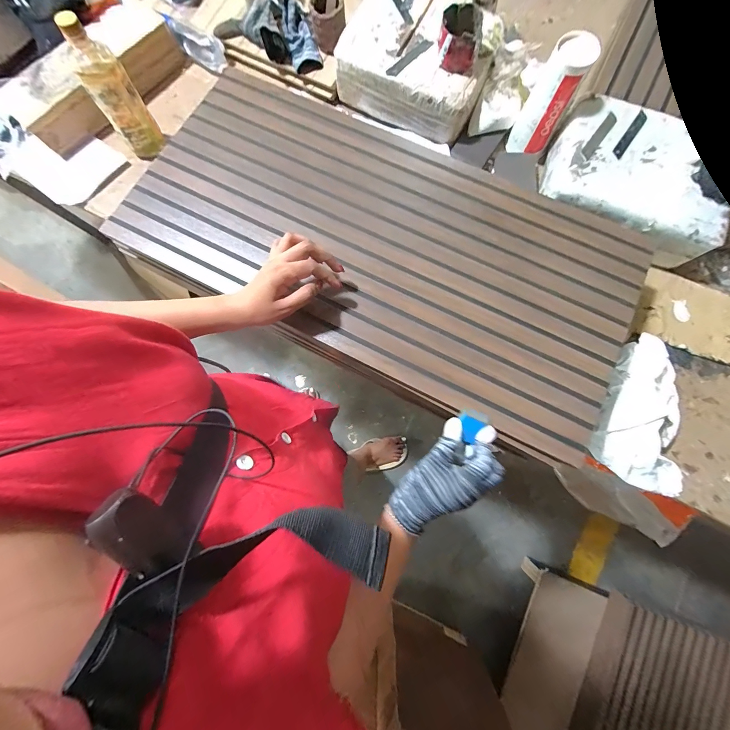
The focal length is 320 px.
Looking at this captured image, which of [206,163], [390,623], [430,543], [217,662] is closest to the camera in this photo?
[217,662]

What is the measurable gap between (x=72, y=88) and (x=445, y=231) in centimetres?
77.7

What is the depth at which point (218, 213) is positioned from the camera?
49.9 centimetres

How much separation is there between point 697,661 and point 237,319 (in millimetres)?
1775

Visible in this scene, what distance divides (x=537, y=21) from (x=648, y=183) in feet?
1.59

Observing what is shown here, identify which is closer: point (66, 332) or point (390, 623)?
point (66, 332)

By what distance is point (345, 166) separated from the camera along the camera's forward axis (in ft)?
1.69

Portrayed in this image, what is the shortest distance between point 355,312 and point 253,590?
34.6 cm

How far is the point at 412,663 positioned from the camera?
112.1cm

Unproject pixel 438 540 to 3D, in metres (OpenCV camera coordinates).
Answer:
(0.297, 0.710, 1.287)

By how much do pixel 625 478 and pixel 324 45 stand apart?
3.222ft

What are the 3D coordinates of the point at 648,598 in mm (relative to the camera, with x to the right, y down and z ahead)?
(1141, 937, 1278)

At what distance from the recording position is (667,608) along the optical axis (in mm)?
1223

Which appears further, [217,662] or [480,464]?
[480,464]

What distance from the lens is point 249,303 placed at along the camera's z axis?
15.70 inches

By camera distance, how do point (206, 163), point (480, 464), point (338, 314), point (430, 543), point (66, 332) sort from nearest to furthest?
1. point (66, 332)
2. point (480, 464)
3. point (338, 314)
4. point (206, 163)
5. point (430, 543)

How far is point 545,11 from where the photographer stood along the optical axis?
2.249ft

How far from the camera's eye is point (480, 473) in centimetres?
36.8

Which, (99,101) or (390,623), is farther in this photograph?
(390,623)

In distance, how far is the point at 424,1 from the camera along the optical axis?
1.885 ft

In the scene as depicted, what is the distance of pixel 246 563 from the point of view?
190 mm

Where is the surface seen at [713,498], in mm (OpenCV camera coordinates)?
(564, 216, 514)

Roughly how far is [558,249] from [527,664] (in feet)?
5.21
